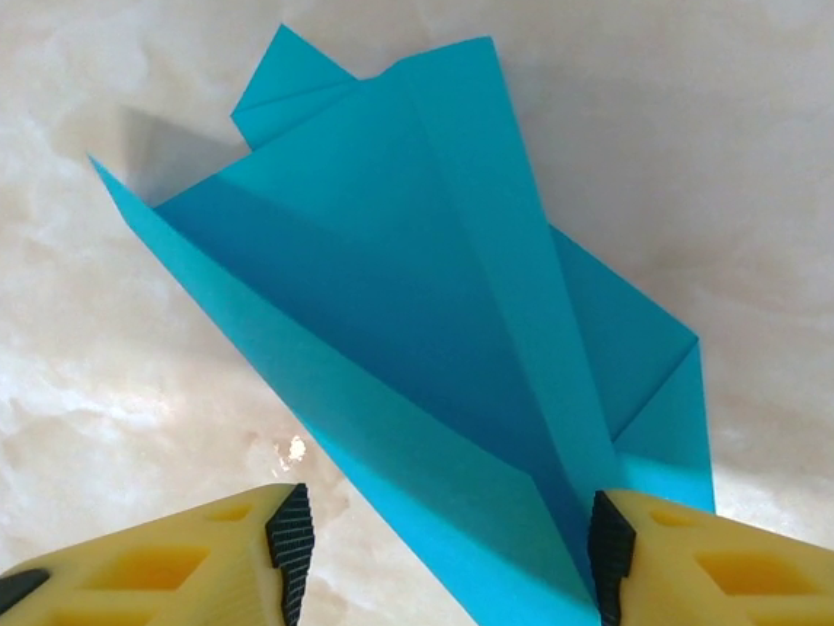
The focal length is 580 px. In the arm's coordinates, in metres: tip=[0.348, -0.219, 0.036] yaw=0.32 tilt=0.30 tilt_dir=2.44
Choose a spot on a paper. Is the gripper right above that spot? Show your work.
Paper: pixel (476, 370)
Going straight down, the gripper lands at: (466, 461)
Error right in the picture ≈ 0.002 m
Error up in the picture ≈ 0.019 m
Picture right, in the arm's axes = (cos(yaw), sin(yaw)) = (cos(0.32), sin(0.32)) = (0.949, 0.315)
Picture up, in the arm's axes = (-sin(yaw), cos(yaw)) = (-0.315, 0.949)
Move = error right × picture right + error up × picture up = 0.002 × (0.949, 0.315) + 0.019 × (-0.315, 0.949) = (-0.004, 0.019) m
New position = tip + move = (0.348, -0.219) + (-0.004, 0.019) = (0.344, -0.200) m
Length of the move = √((-0.004)² + 0.019²) = 0.019 m
Lined up (within 0.02 m)? 0.019 < 0.02, so yes
